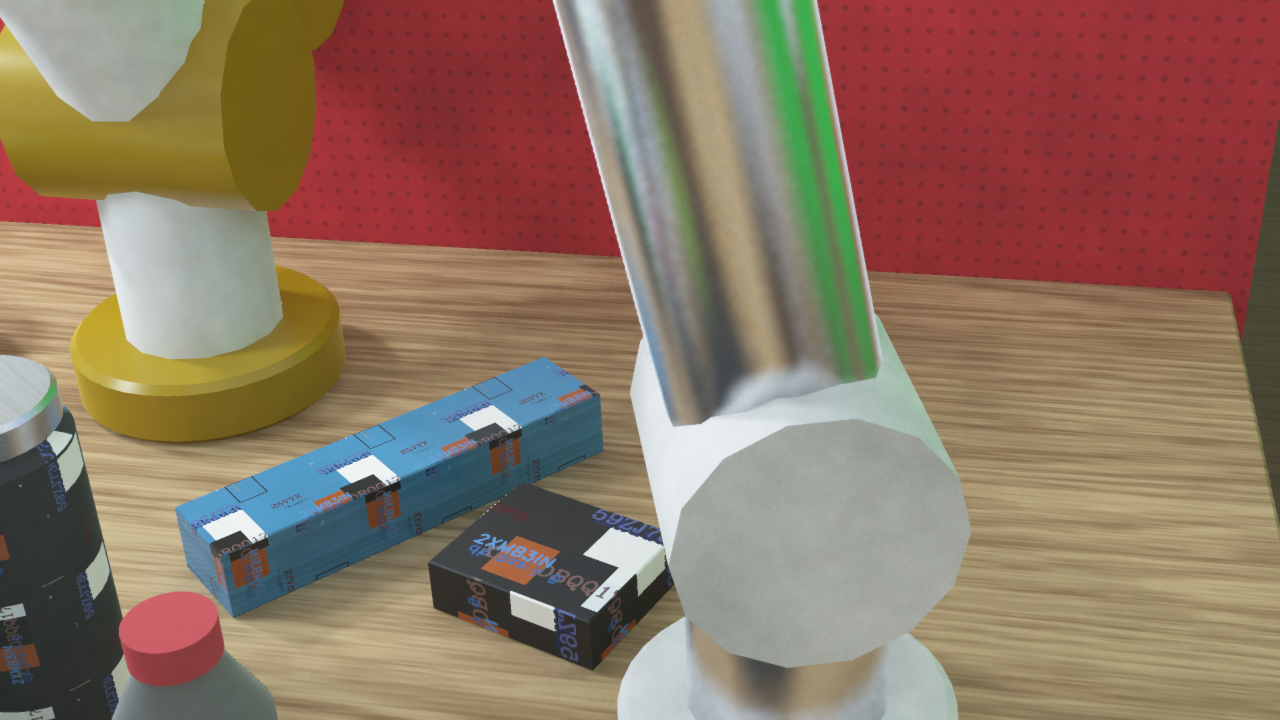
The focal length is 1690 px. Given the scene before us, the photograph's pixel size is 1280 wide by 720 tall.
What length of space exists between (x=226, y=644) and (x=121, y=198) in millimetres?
238

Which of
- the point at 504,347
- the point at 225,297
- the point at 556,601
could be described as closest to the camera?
the point at 556,601

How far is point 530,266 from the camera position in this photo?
3.348 feet

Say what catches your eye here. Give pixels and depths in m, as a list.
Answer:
- box (553, 574): 0.716 m

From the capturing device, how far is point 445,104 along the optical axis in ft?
3.27

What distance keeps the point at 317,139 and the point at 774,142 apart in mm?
597

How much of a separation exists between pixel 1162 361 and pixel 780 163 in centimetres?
47.9

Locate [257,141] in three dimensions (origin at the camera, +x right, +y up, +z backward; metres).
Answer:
(-0.185, 0.106, -0.816)

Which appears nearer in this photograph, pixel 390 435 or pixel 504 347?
pixel 390 435

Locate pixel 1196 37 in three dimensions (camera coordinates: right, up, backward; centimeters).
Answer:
(29.4, 17.0, -89.2)

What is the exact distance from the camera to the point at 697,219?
1.610 feet

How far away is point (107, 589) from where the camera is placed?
2.162 ft

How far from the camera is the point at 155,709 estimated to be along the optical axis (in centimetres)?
52.0

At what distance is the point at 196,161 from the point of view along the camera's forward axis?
0.79m

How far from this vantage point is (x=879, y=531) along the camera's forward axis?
53.4cm

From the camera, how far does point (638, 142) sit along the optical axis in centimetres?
48.4

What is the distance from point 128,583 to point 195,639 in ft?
0.88

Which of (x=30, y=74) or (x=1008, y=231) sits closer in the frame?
(x=30, y=74)
